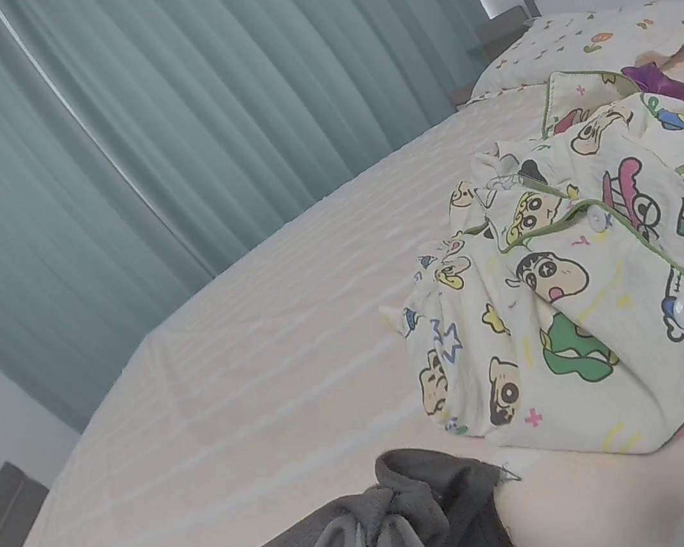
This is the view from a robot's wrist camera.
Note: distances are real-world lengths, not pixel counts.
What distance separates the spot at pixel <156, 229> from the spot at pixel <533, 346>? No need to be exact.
1.6 meters.
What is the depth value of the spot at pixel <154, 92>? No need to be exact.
1.3 meters.
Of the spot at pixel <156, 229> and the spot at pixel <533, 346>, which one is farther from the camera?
The spot at pixel <156, 229>.
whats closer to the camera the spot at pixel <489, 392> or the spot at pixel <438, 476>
The spot at pixel <438, 476>.
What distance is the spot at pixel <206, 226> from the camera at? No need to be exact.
1.5 meters.
